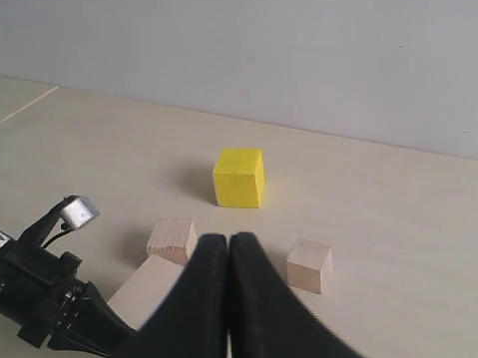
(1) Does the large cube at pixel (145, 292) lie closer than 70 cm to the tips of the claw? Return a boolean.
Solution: True
